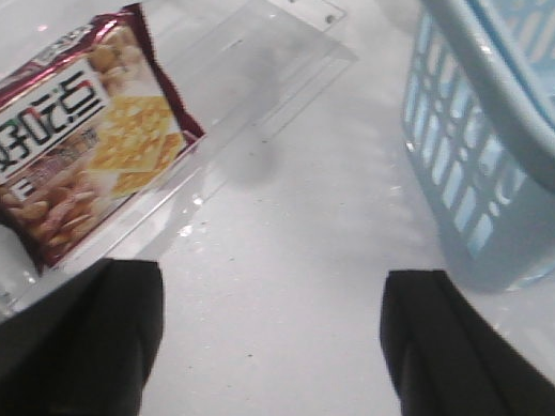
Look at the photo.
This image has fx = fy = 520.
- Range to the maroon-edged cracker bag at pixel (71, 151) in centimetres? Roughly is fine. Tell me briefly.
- Roughly 32 centimetres from the viewpoint.
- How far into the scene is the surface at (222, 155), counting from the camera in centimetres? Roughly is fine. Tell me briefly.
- Roughly 42 centimetres from the viewpoint.
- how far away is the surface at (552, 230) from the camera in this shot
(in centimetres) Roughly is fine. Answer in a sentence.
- Its depth is about 25 centimetres.
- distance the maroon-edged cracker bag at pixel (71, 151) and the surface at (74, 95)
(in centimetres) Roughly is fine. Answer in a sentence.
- The distance is about 3 centimetres.
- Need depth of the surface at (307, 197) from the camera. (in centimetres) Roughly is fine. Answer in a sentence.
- I'd estimate 40 centimetres.
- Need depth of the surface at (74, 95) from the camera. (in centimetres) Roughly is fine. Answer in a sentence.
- Its depth is about 31 centimetres.
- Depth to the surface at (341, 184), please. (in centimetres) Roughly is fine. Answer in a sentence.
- I'd say 40 centimetres.
